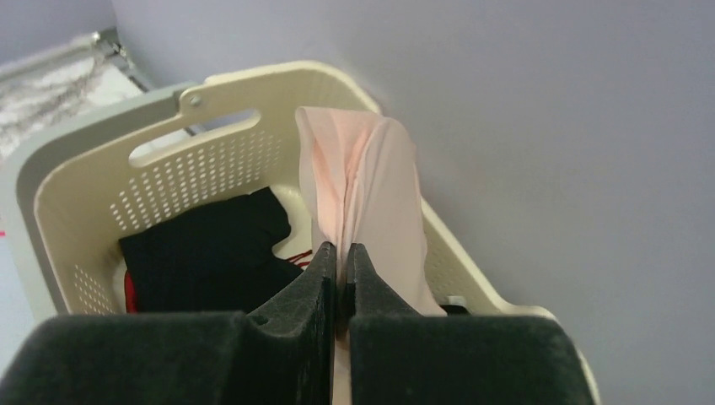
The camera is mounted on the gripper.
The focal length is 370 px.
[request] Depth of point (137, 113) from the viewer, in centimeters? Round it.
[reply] ~25 cm
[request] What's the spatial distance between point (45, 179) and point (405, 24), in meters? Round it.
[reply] ~0.26 m
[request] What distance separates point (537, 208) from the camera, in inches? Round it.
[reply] ~12 in
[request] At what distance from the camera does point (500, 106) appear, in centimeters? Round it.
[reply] ~26 cm
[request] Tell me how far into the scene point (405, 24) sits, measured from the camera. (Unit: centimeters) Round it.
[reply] ~27 cm
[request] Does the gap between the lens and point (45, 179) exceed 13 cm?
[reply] Yes
